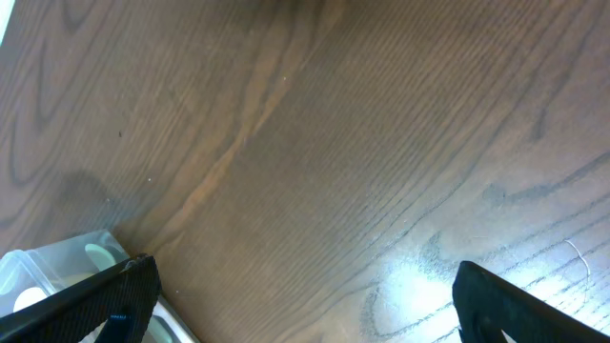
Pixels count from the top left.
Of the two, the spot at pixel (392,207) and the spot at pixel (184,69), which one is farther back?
The spot at pixel (184,69)
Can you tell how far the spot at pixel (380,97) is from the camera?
25.6cm
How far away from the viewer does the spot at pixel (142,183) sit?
35.7cm
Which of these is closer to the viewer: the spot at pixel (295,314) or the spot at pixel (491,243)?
The spot at pixel (491,243)
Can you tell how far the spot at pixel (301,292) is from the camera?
31.3cm
